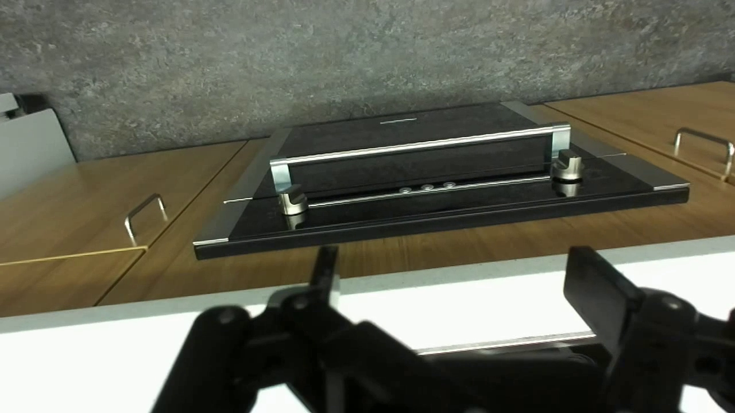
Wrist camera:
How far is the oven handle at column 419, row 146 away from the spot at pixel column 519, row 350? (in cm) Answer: 33.5 cm
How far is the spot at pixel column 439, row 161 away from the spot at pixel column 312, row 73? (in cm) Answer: 64.9 cm
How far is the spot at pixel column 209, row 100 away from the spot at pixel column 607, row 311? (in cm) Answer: 124.1 cm
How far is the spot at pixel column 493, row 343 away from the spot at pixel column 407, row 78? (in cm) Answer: 91.1 cm
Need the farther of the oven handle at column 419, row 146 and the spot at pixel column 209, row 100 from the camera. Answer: the spot at pixel column 209, row 100
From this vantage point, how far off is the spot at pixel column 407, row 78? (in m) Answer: 1.166 m
